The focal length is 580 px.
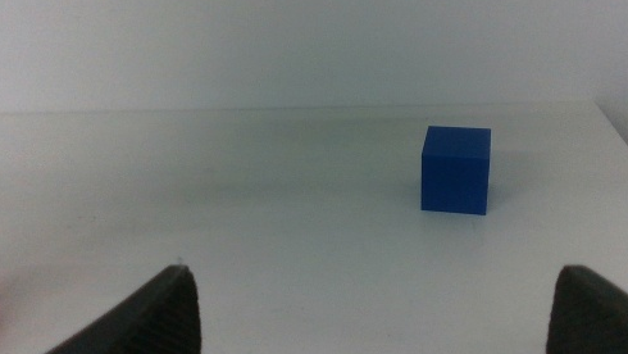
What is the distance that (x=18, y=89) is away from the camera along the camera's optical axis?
68.8 centimetres

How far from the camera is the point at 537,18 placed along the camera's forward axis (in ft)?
1.89

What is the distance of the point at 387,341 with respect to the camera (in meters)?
0.34

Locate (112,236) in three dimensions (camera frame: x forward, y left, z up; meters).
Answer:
(0.454, 0.153, -0.045)

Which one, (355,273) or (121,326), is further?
(355,273)

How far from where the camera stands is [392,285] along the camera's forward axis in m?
0.39

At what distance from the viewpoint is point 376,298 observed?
375 millimetres

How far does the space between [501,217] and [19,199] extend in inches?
15.88

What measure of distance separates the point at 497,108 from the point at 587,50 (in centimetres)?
10.7

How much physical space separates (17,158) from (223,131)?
19.9cm

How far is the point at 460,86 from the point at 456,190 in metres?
0.22

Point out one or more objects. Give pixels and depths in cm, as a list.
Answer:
- blue cube [456,171]: 42.7 cm

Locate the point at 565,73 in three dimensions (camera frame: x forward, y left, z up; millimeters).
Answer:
(602, -268, 110)

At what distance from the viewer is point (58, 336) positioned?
365 mm

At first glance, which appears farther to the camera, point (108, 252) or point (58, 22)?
point (58, 22)

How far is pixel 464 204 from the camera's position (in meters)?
0.44

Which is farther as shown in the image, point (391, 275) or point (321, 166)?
point (321, 166)

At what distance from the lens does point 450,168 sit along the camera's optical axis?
428 mm
